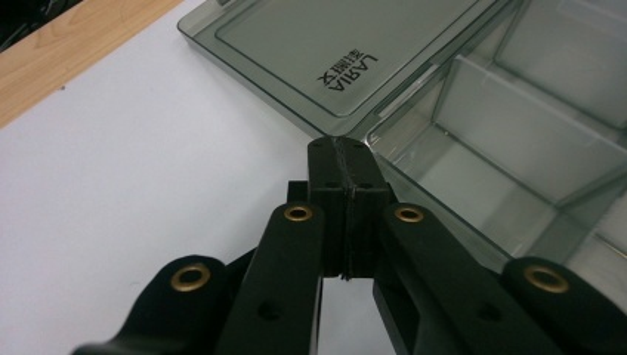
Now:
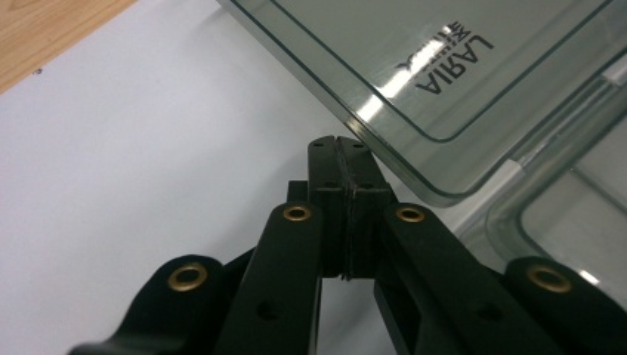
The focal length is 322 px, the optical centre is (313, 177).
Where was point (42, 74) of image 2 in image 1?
[64, 90]
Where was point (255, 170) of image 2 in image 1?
[223, 146]
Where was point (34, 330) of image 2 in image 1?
[63, 265]
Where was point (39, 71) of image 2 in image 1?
[62, 88]
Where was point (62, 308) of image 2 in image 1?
[83, 249]
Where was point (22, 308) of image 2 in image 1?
[54, 251]
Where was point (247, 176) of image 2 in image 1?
[217, 150]
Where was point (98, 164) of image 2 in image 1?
[108, 150]
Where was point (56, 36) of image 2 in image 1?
[72, 65]
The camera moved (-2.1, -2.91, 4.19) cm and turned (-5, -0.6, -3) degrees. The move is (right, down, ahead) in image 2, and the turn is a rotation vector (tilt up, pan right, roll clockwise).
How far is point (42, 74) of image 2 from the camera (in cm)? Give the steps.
Match in image 1: (64, 90)
Lens distortion: small
With the camera's turn undone = (64, 90) rotated by (5, 0.6, 3) degrees = (68, 47)
Parallax in y = 47 - 74 = -27 px
Pixels from centre = 47 - 177 = -130 px
Depth = (focal length * move down - pixels from centre * move ahead) / parallax = (322 * (-2.91) - (-130) * 4.19) / (-27) = (-937.02 - (-544.7)) / (-27) = -392.32 / (-27) = 14.5 cm
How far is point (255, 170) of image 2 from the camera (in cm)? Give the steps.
Match in image 1: (223, 146)
Lens distortion: small
With the camera's turn undone = (223, 146) rotated by (5, 0.6, 3) degrees = (228, 113)
Parallax in y = 113 - 170 = -57 px
Pixels from centre = 113 - 177 = -64 px
Depth = (focal length * move down - pixels from centre * move ahead) / parallax = (322 * (-2.91) - (-64) * 4.19) / (-57) = (-937.02 - (-268.16)) / (-57) = -668.86 / (-57) = 11.7 cm
